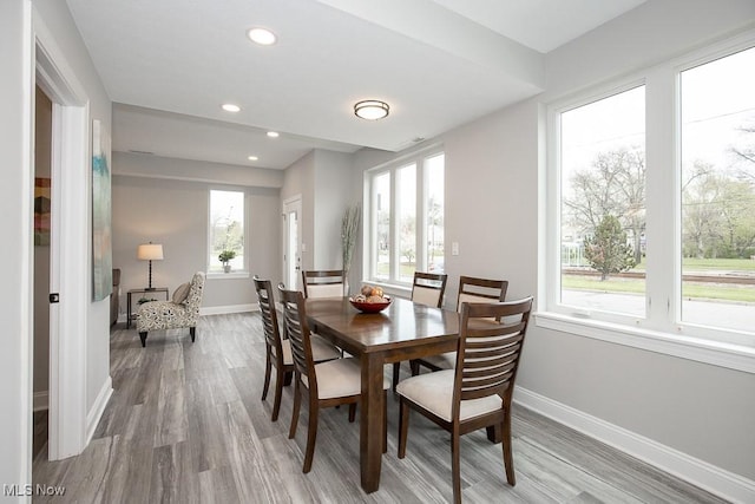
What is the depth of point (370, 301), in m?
2.584
